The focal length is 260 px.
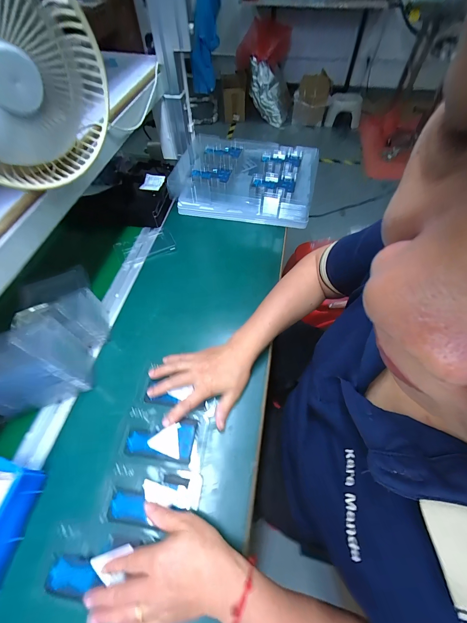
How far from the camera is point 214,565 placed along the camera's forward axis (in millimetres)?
278

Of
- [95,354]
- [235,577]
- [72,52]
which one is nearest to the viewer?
[235,577]

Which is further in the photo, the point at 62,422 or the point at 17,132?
the point at 62,422

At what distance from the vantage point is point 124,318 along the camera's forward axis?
0.500 metres

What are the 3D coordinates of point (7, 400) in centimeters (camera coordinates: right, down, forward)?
(-31.8, 12.5, 36.8)

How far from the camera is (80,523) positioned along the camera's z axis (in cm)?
32.7

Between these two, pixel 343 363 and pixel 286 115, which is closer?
pixel 343 363

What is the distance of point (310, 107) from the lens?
5.948 feet

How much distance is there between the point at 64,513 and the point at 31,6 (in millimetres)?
568

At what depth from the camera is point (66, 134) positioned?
13.78 inches

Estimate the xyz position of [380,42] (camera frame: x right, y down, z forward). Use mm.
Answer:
(1030, -1887, 1836)

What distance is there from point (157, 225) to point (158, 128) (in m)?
0.290

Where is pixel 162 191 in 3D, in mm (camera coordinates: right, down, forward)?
(-172, -292, 637)

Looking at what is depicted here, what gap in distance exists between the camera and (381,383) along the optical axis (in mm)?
237

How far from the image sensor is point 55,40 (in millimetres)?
294

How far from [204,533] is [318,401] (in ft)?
0.657

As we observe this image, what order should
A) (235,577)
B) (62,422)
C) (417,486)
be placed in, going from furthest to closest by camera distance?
(62,422)
(235,577)
(417,486)

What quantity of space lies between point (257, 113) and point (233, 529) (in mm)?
2539

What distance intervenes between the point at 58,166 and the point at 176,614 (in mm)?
541

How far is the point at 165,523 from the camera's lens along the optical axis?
1.009ft

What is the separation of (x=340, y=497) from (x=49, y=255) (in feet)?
2.714

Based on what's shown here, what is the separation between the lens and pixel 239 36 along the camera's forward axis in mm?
1621

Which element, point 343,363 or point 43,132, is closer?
point 343,363
